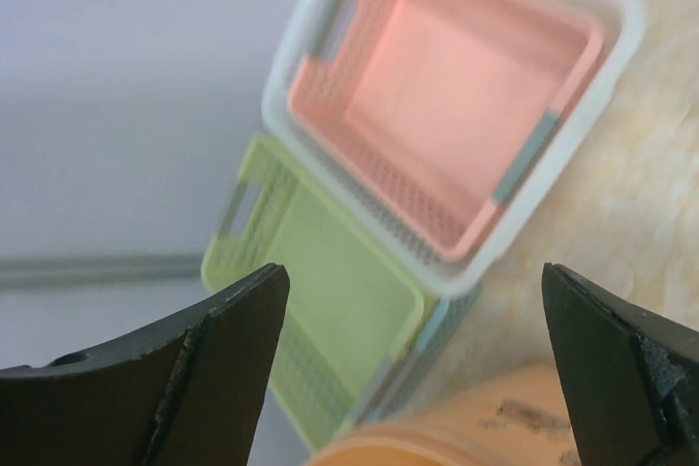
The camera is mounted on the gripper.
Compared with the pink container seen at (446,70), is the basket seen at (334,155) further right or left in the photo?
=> Left
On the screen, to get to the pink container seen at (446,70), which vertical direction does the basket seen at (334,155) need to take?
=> Up
